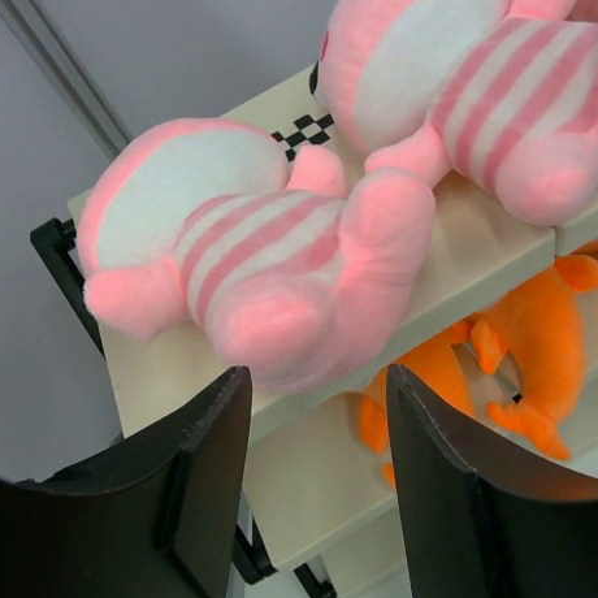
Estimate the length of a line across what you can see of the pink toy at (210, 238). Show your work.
Real size ≈ 14.8 cm
Edges: (89, 198), (406, 304)
Size in the image = √((406 - 89)² + (304 - 198)²) = 334 px
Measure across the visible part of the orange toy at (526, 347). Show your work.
Real size ≈ 8.2 cm
Edges: (471, 336), (585, 360)
Size in the image = √((585 - 471)² + (360 - 336)²) = 116 px
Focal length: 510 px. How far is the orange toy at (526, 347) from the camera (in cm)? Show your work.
Distance from the camera = focal length × real size / size in the image = 510 × 8.2 / 116 = 36.1 cm
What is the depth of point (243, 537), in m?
0.403
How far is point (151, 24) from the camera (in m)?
0.522
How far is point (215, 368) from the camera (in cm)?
24.8
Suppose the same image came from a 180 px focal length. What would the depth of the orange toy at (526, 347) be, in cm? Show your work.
Distance from the camera = focal length × real size / size in the image = 180 × 8.2 / 116 = 12.7 cm
